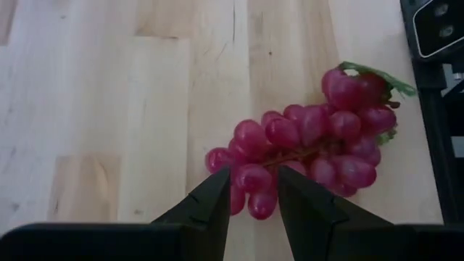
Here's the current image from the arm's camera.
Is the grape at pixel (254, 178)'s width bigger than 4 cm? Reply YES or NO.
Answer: NO.
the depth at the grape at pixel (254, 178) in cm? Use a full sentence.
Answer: Along the camera's viewing axis, the grape at pixel (254, 178) is 12.2 cm out.
